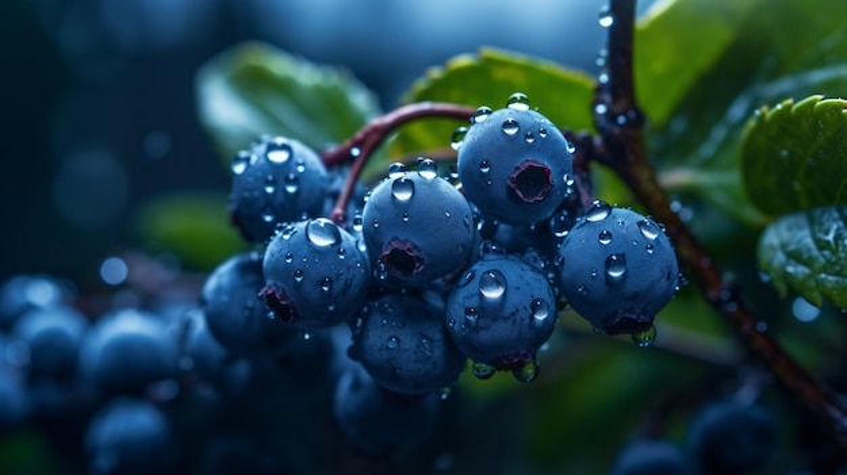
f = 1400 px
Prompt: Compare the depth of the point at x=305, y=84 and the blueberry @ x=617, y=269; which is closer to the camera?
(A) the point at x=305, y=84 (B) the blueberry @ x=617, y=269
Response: B

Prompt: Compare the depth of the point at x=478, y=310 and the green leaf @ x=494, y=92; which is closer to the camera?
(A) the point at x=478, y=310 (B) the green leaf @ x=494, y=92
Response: A

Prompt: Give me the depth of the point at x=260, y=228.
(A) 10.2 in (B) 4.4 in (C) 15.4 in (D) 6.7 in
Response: D

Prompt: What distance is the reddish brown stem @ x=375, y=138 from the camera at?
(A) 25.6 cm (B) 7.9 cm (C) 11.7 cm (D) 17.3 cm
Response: D

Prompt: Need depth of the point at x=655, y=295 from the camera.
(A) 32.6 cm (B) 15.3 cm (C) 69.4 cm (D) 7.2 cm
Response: B

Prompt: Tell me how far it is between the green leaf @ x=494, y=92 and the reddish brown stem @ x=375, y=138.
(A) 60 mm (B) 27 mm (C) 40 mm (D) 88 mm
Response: B

